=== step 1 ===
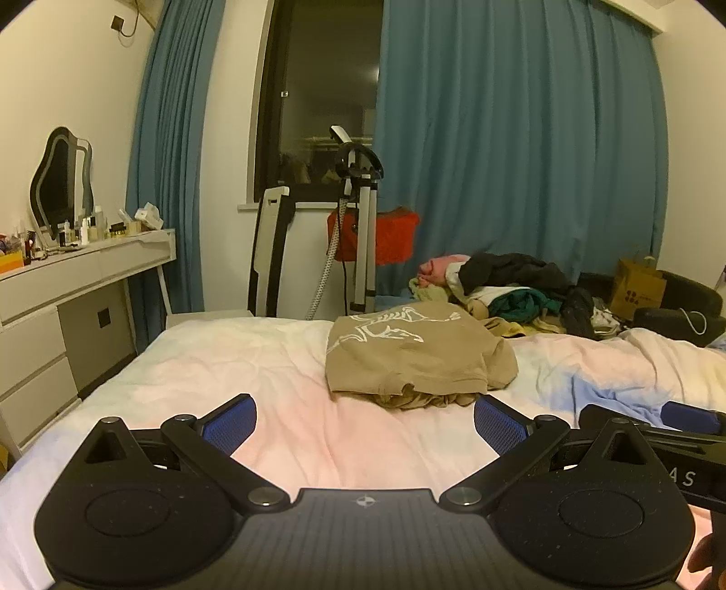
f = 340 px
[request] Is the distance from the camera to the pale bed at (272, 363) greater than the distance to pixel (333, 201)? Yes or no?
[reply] No
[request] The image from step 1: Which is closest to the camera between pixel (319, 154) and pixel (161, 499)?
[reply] Pixel (161, 499)
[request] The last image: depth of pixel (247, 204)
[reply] Around 1.57 metres
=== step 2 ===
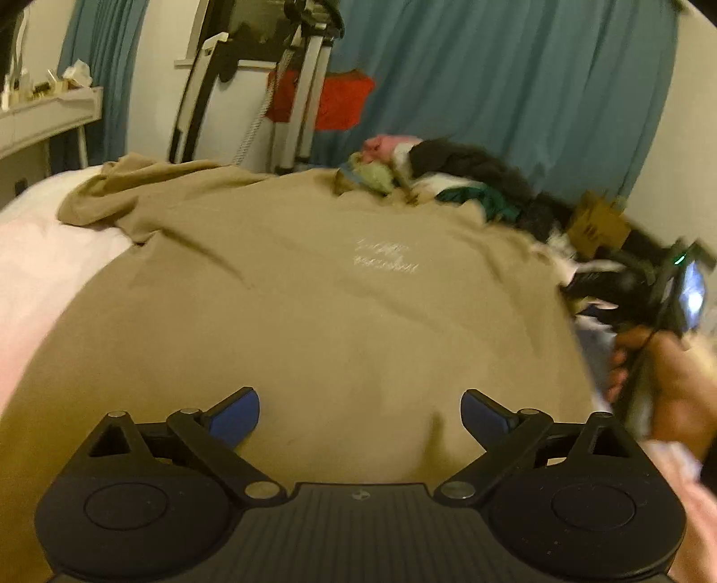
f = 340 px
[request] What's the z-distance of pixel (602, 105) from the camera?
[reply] Around 1.08 metres
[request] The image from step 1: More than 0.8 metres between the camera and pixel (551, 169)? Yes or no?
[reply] Yes
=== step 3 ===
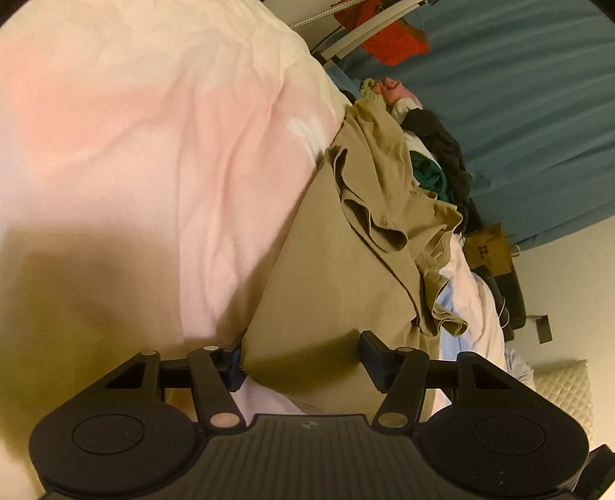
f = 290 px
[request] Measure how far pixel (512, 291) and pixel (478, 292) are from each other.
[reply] Around 1.07 metres
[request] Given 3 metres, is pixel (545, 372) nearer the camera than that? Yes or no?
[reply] Yes
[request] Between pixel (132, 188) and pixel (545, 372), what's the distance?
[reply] Around 1.73 metres
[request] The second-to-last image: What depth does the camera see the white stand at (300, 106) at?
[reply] Around 0.73 metres
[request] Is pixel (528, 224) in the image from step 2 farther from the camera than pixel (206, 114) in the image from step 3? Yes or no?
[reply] Yes
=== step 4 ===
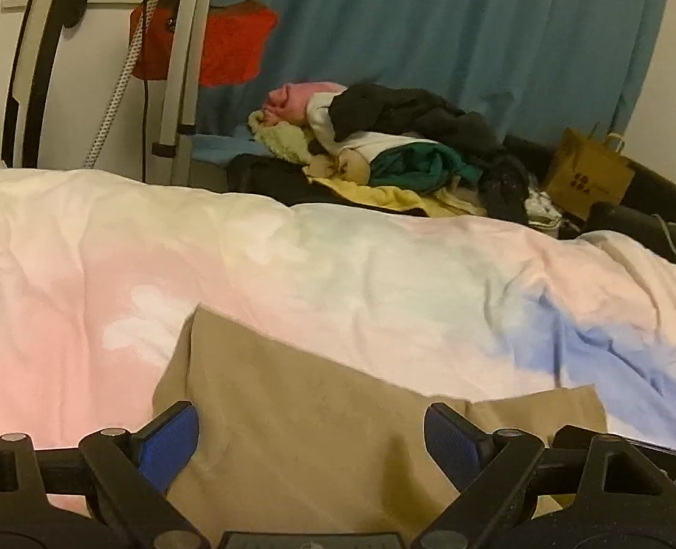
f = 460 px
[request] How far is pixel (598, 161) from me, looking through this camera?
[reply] Around 1.36 metres
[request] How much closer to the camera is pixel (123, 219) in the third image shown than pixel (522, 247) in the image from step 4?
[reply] 0.41 metres
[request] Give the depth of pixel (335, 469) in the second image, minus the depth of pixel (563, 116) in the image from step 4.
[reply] -1.41 metres
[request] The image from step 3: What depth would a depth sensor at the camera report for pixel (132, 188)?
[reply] Around 0.11 metres
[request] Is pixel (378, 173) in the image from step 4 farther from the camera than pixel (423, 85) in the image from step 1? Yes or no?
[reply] No
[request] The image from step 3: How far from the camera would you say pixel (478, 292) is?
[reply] Around 0.66 metres
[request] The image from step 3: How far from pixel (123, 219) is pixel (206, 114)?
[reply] Around 0.10 metres
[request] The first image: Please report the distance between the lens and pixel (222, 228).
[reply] Around 1.62 metres
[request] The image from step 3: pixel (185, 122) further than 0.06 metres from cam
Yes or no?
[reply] Yes
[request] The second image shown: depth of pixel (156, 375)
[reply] Around 0.15 metres
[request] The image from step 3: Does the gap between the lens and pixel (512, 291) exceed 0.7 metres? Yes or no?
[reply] Yes
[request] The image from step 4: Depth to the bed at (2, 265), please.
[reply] Around 0.25 metres
